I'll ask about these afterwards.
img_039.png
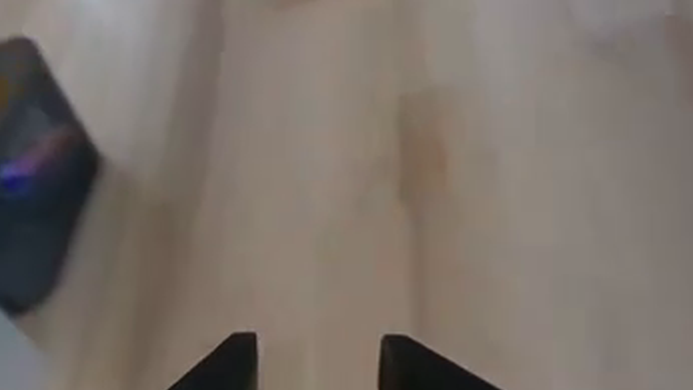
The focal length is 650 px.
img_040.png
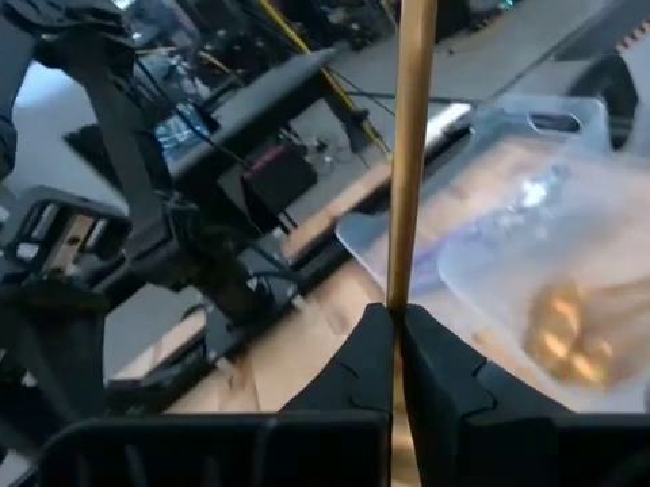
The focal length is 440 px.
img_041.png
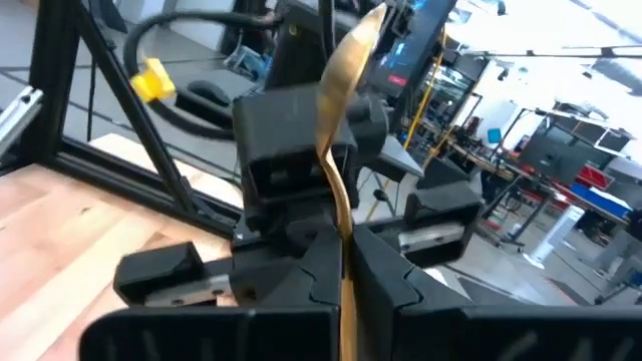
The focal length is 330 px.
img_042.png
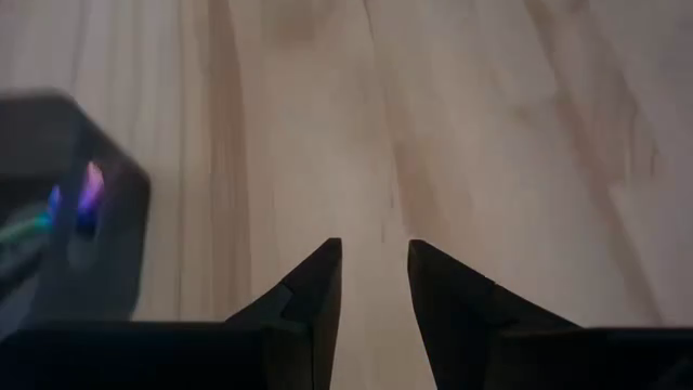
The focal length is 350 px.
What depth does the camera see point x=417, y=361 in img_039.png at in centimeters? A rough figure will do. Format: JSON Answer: {"answer_cm": 9}
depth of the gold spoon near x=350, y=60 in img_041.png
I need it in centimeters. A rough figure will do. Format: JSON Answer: {"answer_cm": 8}
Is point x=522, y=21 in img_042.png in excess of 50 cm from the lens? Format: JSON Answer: {"answer": false}
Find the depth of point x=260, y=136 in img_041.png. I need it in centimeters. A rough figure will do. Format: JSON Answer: {"answer_cm": 13}
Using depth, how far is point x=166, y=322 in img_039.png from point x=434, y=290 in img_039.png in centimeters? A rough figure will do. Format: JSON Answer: {"answer_cm": 13}
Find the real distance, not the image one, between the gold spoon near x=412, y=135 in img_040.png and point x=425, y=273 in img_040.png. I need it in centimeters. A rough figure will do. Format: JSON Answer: {"answer_cm": 31}
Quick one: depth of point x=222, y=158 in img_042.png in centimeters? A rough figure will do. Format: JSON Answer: {"answer_cm": 26}
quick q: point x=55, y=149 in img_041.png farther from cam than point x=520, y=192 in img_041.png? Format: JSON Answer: {"answer": false}
